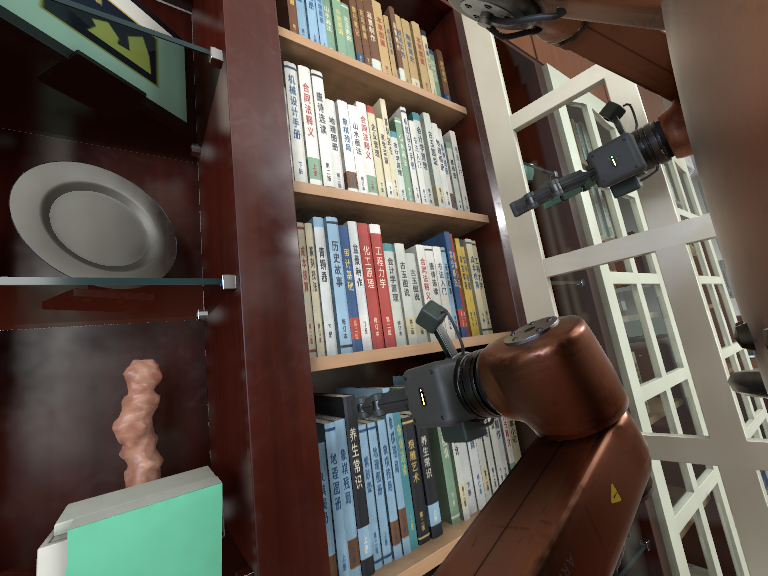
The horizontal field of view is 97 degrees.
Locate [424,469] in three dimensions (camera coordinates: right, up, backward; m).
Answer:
(0.071, -0.320, -0.599)

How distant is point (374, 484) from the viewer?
549 mm

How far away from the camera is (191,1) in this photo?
823mm

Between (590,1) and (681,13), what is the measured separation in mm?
295

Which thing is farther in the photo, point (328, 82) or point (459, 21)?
point (459, 21)

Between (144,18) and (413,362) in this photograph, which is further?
(413,362)

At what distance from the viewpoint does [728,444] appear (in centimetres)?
52.5

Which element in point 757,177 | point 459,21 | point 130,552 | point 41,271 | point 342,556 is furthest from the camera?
point 459,21

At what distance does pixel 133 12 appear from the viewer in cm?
61.3

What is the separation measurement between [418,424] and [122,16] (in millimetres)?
819

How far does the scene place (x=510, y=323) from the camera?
0.785m

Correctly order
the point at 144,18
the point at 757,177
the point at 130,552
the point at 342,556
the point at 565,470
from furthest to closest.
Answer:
the point at 144,18 > the point at 342,556 > the point at 130,552 > the point at 565,470 > the point at 757,177

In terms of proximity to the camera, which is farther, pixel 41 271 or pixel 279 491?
pixel 41 271

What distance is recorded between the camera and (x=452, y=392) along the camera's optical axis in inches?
12.57

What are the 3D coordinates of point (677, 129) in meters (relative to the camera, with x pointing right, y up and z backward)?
(0.392, 0.212, -0.455)

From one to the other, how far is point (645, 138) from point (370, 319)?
496 mm

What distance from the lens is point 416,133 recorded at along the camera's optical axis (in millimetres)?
807

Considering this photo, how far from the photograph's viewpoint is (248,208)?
475mm

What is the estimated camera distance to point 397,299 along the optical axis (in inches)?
25.94

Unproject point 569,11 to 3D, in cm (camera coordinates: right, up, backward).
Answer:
(17.2, 25.7, -31.6)

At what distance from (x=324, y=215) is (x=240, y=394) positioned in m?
0.356

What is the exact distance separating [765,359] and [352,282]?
54.5 centimetres

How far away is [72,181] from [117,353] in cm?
29.8
